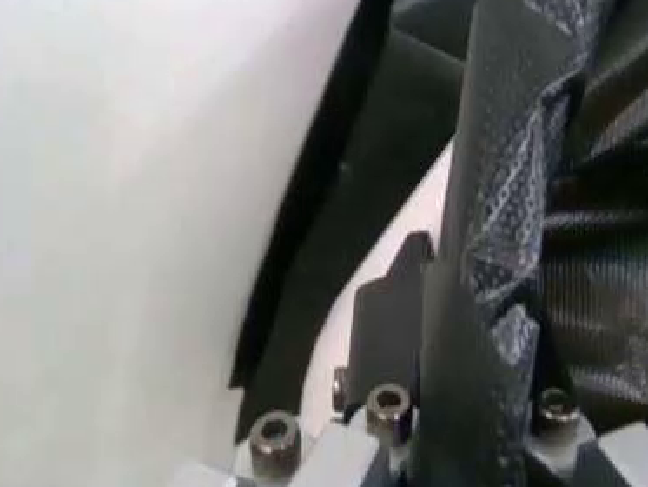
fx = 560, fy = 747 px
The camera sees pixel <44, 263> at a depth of 36.4 cm.
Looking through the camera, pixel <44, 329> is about 38.9 cm away.
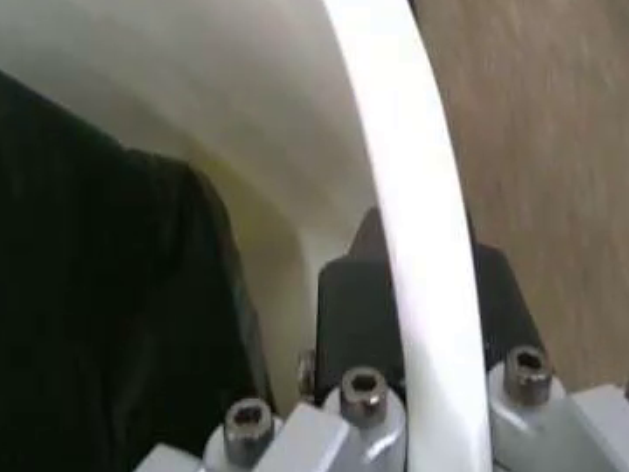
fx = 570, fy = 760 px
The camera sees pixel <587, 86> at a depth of 34.5 cm.
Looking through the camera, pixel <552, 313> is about 32.6 cm away.
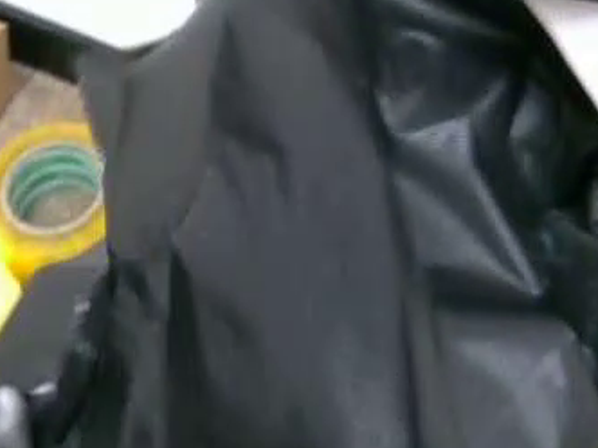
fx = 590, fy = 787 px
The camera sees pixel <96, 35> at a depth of 57.8 cm.
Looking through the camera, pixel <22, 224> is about 47.1 cm away.
